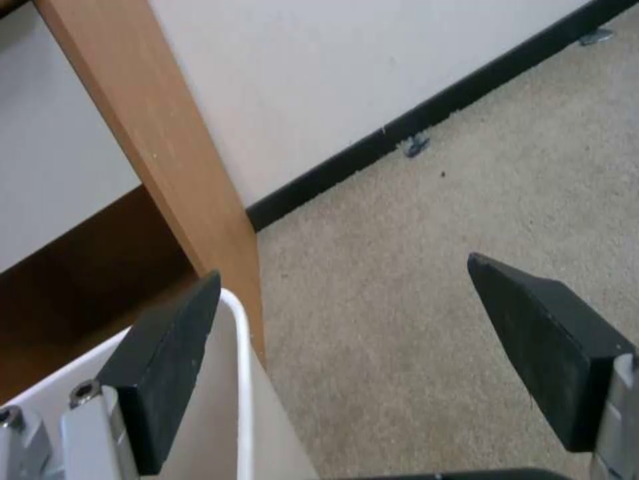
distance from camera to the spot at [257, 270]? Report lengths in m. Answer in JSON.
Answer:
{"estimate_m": 0.678}
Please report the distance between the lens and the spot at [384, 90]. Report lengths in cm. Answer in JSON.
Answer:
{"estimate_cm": 76.4}
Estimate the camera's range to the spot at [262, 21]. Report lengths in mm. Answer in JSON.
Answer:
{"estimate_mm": 644}
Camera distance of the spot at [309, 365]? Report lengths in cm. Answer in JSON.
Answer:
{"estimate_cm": 49.6}
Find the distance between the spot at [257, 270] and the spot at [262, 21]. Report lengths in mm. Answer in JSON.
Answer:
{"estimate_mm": 375}
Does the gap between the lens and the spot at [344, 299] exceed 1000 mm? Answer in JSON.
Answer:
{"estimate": false}
